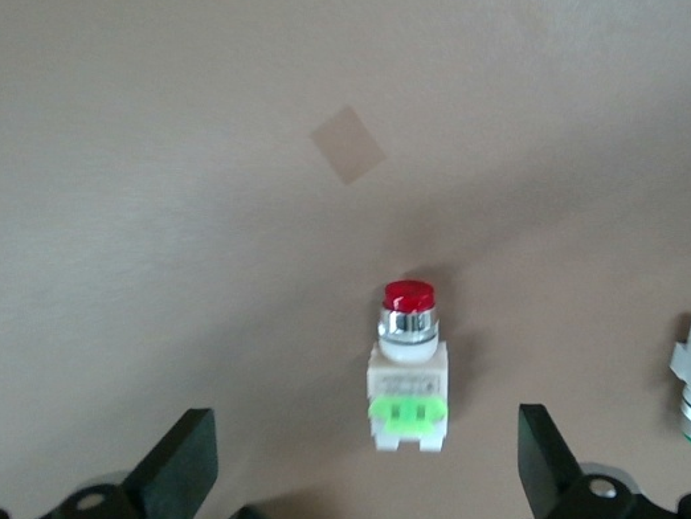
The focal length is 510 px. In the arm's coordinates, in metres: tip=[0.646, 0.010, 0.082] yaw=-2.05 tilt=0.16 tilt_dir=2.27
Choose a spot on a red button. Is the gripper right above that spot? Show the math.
Red button: pixel (408, 367)
Going straight down, the gripper lands at: (389, 323)
Error right in the picture ~ 0.008 m
Error up in the picture ~ -0.020 m
Picture right, in the arm's axes = (cos(yaw), sin(yaw)) = (cos(-2.05), sin(-2.05)) = (-0.461, -0.887)
Picture up, in the arm's axes = (-sin(yaw), cos(yaw)) = (0.887, -0.461)
Move = error right * picture right + error up * picture up = 0.008 * (-0.461, -0.887) + (-0.020) * (0.887, -0.461) = (-0.021, 0.002) m
New position = tip + move = (0.646, 0.010) + (-0.021, 0.002) = (0.625, 0.012) m
Length of the move = sqrt((-0.021)**2 + 0.002**2) = 0.021 m
Lined up (within 0.02 m)? 0.021 >= 0.02, so no
